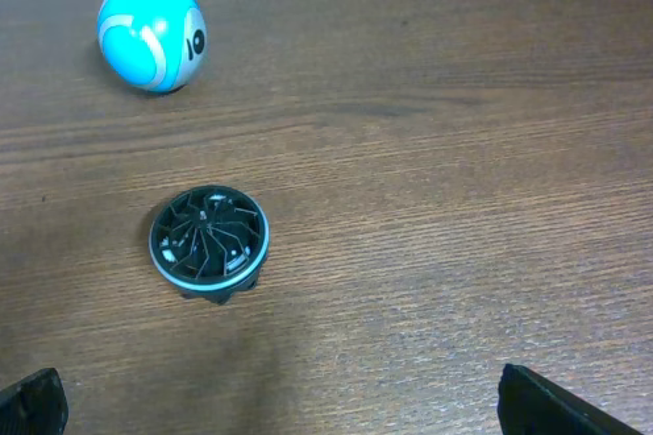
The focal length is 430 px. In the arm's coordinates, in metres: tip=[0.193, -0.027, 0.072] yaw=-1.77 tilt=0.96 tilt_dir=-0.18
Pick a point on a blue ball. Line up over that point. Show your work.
Blue ball: pixel (152, 30)
Spot straight below the gripper: (274, 433)
Offset right in the picture ≈ -0.063 m
Offset up in the picture ≈ 0.183 m
Picture right, in the arm's axes = (cos(yaw), sin(yaw)) = (cos(-1.77), sin(-1.77)) = (-0.198, -0.980)
Picture up, in the arm's axes = (-sin(yaw), cos(yaw)) = (0.980, -0.198)
Move = offset right * picture right + offset up * picture up = -0.063 * (-0.198, -0.980) + 0.183 * (0.980, -0.198) = (0.192, 0.026) m
New position = tip + move = (0.193, -0.027) + (0.192, 0.026) = (0.385, -0.001) m
Length of the move = sqrt(0.192^2 + 0.026^2) = 0.194 m
Lined up already (within 0.02 m)? 0.194 >= 0.02, so no
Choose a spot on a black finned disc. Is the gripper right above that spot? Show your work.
Black finned disc: pixel (208, 244)
Spot straight below the gripper: (274, 433)
Offset right in the picture ≈ -0.028 m
Offset up in the picture ≈ 0.072 m
Picture right, in the arm's axes = (cos(yaw), sin(yaw)) = (cos(-1.77), sin(-1.77)) = (-0.198, -0.980)
Picture up, in the arm's axes = (-sin(yaw), cos(yaw)) = (0.980, -0.198)
Move = offset right * picture right + offset up * picture up = -0.028 * (-0.198, -0.980) + 0.072 * (0.980, -0.198) = (0.076, 0.013) m
New position = tip + move = (0.193, -0.027) + (0.076, 0.013) = (0.269, -0.014) m
Length of the move = sqrt(0.076^2 + 0.013^2) = 0.077 m
Lined up (within 0.02 m)? 0.077 >= 0.02, so no
